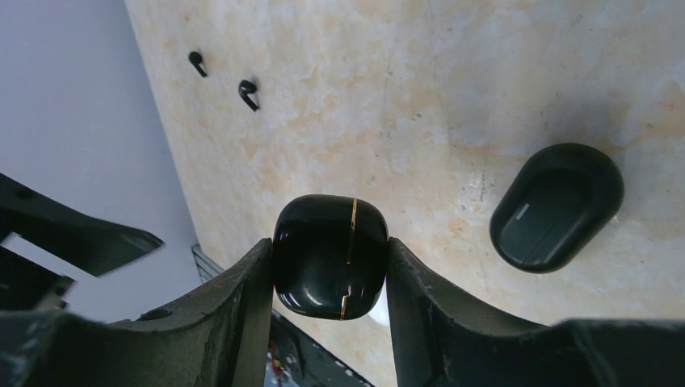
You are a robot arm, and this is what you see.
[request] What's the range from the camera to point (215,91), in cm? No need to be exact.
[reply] Somewhere near 41 cm.
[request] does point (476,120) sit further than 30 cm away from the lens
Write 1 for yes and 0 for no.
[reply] 0
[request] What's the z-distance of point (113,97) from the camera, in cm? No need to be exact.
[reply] 61 cm from the camera.
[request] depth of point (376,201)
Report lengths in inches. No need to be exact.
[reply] It's about 10 in away.
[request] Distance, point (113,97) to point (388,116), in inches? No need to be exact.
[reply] Estimated: 23 in.
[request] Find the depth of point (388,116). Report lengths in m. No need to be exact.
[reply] Approximately 0.23 m.
